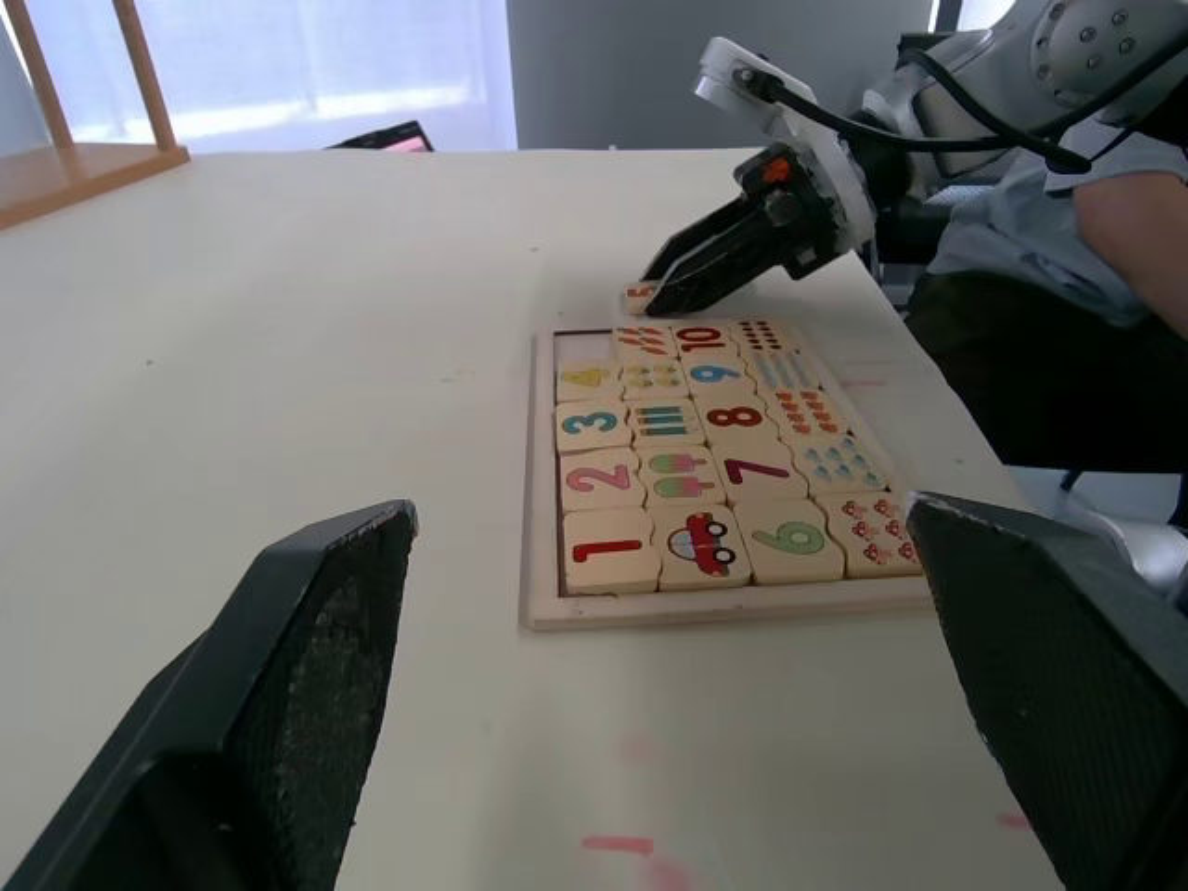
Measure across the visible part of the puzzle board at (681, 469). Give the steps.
Real span ≈ 13.1 cm
Opposite edges: (528, 478), (887, 459)
Span in pixels = √((887 − 528)² + (478 − 459)²) = 360 px
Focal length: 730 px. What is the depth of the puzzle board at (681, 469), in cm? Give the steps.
Depth = focal length × real span ÷ span in pixels = 730 × 13.1 ÷ 360 = 26.6 cm
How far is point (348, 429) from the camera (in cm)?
29.3
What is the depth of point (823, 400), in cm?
29.7
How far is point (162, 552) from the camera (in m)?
0.229
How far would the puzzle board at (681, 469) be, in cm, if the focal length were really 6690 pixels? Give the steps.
Depth = focal length × real span ÷ span in pixels = 6690 × 13.1 ÷ 360 = 243.4 cm
